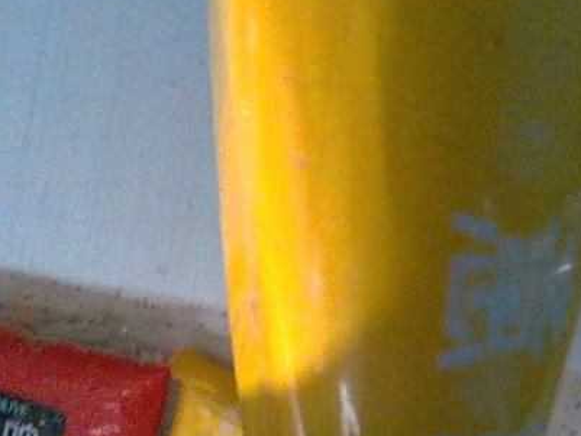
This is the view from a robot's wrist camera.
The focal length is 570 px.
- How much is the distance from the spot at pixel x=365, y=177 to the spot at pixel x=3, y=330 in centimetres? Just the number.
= 18.2
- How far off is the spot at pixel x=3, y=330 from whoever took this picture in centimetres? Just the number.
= 20.1
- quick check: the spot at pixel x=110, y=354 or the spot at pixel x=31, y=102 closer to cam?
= spot at pixel x=31, y=102
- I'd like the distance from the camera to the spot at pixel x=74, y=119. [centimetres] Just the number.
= 15.1
